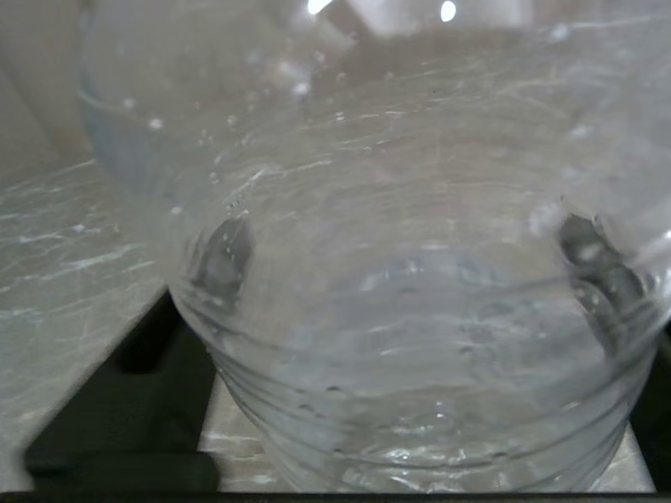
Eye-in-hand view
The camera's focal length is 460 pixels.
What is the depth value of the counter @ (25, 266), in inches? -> 13.0 in.
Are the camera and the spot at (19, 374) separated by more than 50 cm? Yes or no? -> No.
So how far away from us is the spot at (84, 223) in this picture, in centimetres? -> 36.7 cm.
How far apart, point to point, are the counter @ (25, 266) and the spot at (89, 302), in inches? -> 3.5 in.
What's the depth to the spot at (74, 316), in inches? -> 10.7 in.
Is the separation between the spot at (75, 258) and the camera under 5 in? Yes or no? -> No.
